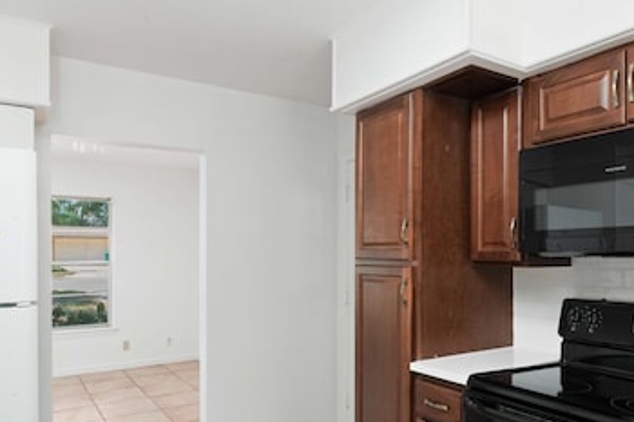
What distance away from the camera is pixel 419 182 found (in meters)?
2.15

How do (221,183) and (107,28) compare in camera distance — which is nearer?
(107,28)

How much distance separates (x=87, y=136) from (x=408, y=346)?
7.19 feet

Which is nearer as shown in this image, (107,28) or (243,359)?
(107,28)

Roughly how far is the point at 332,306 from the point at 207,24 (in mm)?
2100

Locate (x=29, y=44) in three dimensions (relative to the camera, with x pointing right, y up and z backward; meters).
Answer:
(-1.34, 0.77, -2.50)

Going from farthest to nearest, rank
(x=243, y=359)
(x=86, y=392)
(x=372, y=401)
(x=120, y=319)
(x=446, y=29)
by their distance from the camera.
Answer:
(x=120, y=319) → (x=86, y=392) → (x=243, y=359) → (x=372, y=401) → (x=446, y=29)

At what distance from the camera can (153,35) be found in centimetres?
264

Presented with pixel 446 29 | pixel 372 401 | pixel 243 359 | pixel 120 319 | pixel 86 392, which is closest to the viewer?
pixel 446 29

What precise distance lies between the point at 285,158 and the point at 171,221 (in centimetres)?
338

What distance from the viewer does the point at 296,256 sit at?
11.8 ft

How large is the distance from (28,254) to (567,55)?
7.01ft

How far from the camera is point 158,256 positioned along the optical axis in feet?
21.0

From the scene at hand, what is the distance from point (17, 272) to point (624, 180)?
218 cm

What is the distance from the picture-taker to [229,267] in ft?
10.9

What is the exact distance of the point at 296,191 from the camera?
11.9 ft

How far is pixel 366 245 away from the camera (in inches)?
96.7

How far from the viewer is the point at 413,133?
2.19m

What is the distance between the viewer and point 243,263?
3384 mm

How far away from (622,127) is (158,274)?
18.7ft

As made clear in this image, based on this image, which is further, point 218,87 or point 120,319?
point 120,319

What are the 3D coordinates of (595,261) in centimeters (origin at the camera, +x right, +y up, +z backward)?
(120, -22, -208)

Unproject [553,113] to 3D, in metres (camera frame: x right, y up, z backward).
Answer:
(0.93, 0.38, -1.96)
